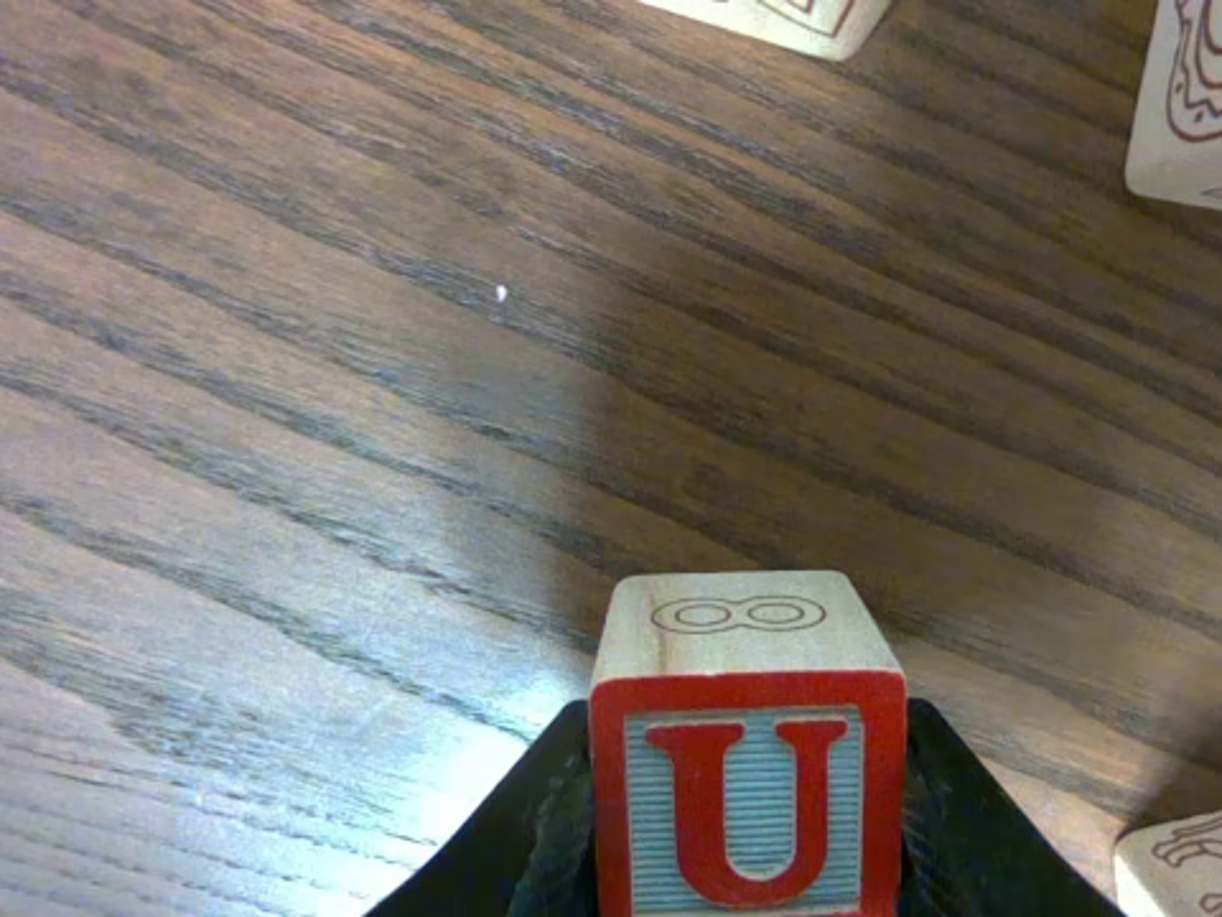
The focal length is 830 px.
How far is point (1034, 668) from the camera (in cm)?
11.2
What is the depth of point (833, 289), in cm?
10.1
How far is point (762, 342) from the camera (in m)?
0.102
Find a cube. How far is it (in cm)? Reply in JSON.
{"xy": [752, 686], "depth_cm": 7.5}
